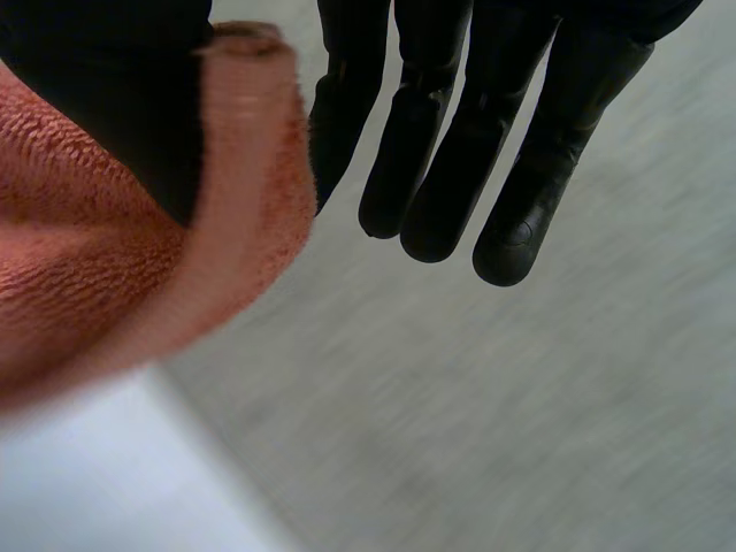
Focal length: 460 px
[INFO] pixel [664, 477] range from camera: 46.6 centimetres
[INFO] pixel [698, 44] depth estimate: 50.8 centimetres
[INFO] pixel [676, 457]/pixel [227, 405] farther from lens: pixel [227, 405]
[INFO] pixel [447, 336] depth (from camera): 52.3 centimetres
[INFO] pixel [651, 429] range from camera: 47.3 centimetres
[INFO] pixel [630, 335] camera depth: 48.7 centimetres
